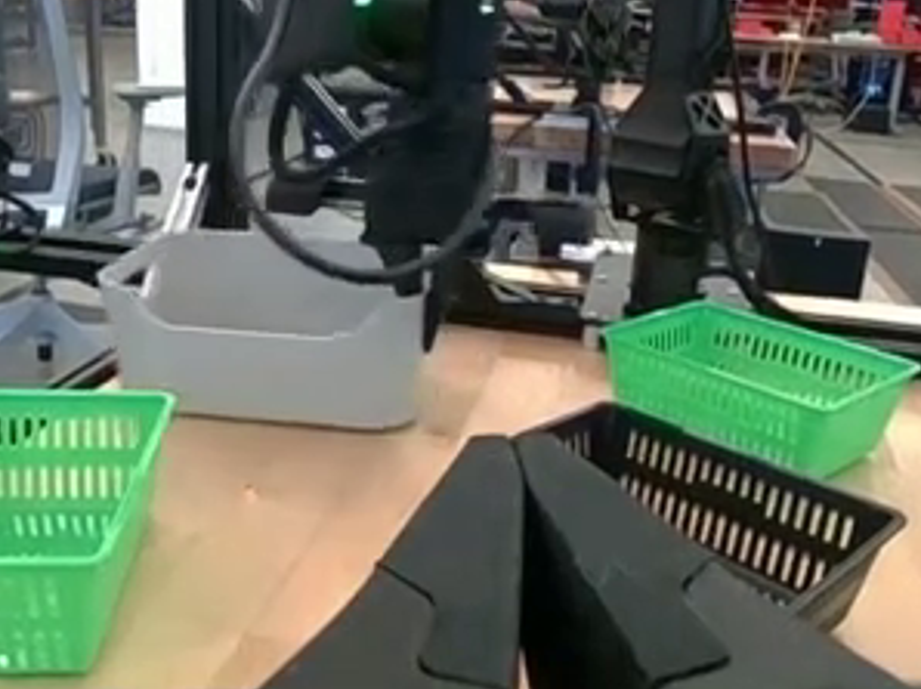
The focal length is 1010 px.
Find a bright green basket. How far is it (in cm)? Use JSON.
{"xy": [746, 393], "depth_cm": 54.0}
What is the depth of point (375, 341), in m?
0.578
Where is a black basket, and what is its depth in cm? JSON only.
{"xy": [792, 532], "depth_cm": 43.6}
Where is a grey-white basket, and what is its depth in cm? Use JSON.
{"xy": [270, 341], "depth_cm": 57.8}
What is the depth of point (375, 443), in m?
0.578
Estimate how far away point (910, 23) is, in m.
4.252
